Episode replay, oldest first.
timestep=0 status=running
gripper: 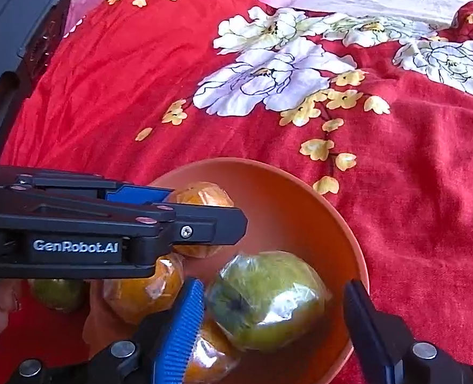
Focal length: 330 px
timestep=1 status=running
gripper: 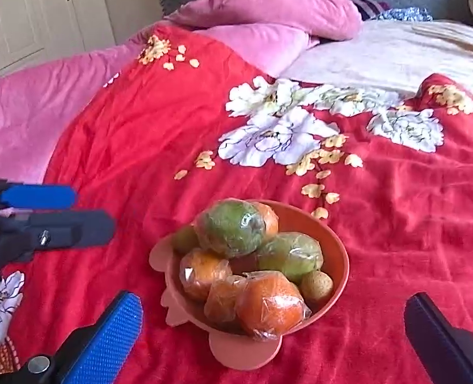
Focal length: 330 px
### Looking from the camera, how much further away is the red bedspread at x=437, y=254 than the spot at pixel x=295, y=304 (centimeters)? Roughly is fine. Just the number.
3

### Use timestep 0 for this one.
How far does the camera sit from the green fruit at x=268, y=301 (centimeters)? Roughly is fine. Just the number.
12

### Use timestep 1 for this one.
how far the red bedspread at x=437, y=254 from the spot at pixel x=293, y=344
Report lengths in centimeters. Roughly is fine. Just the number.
13

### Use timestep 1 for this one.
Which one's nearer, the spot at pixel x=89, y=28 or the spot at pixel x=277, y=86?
spot at pixel x=277, y=86

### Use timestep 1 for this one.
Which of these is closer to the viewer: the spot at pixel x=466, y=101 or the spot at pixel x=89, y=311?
spot at pixel x=89, y=311

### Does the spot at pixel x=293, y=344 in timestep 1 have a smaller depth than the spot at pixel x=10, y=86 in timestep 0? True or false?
false

